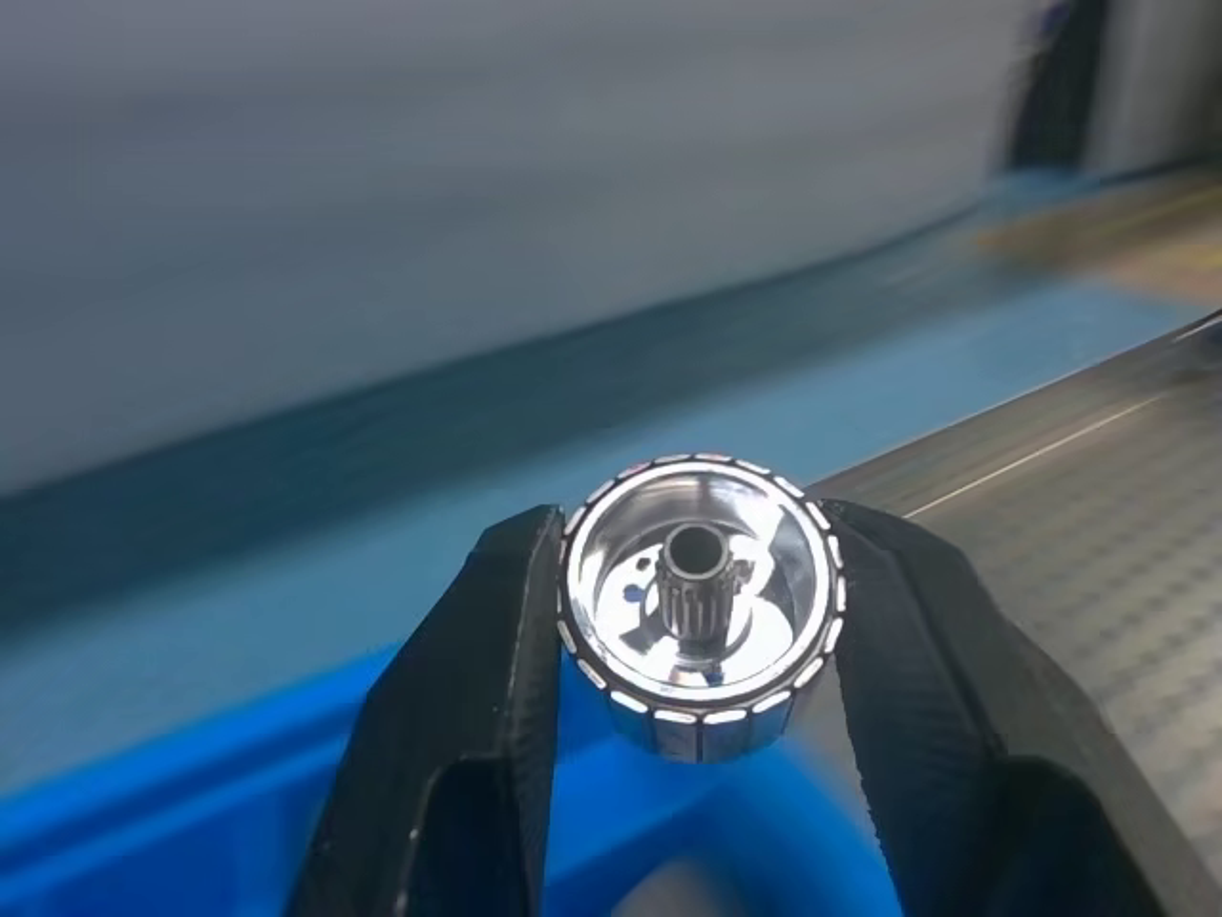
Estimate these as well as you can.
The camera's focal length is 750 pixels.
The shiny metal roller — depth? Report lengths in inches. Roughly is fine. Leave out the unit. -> 3
